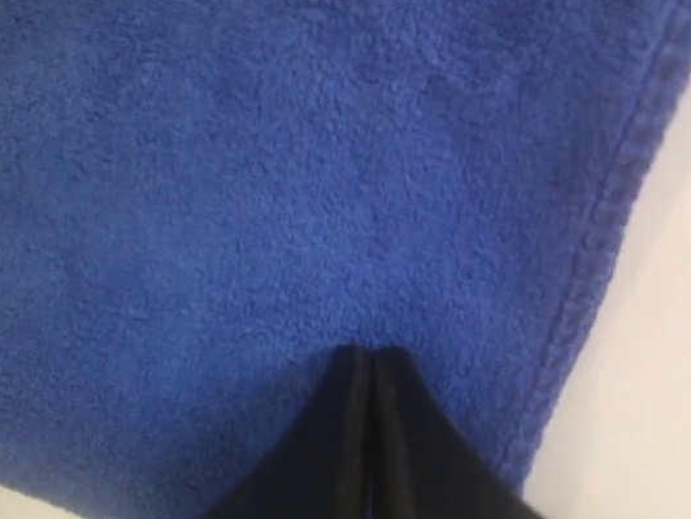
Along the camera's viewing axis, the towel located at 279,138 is 0.112 meters out.
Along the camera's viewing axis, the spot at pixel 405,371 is 0.105 meters out.
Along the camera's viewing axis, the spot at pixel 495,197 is 0.105 meters out.
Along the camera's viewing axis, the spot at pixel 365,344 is 0.118 meters out.
